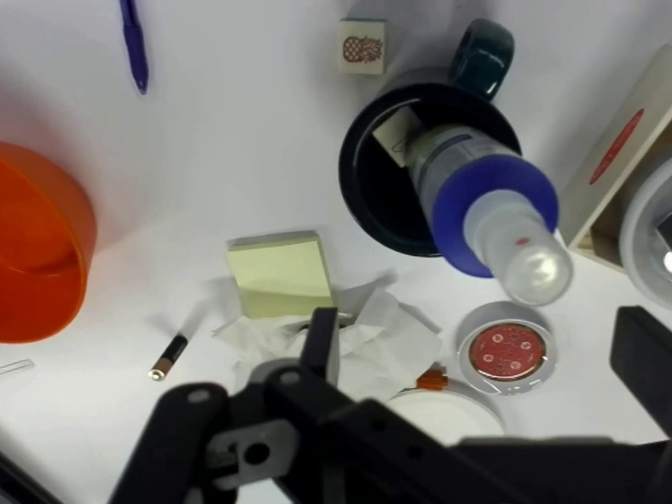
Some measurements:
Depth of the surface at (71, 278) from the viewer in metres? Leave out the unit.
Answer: 0.448
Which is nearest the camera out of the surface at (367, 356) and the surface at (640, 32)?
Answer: surface at (640, 32)
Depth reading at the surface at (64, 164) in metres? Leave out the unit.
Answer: 0.429
